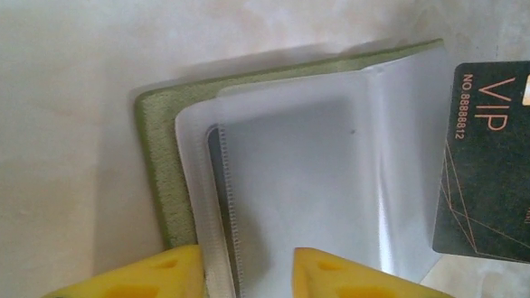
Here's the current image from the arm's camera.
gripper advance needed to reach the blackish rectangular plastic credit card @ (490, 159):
4 centimeters
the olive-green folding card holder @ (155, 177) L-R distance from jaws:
left by 2 centimeters
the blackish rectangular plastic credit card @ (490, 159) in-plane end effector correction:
right by 9 centimeters and up by 1 centimeter
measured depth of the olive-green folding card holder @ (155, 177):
9 centimeters
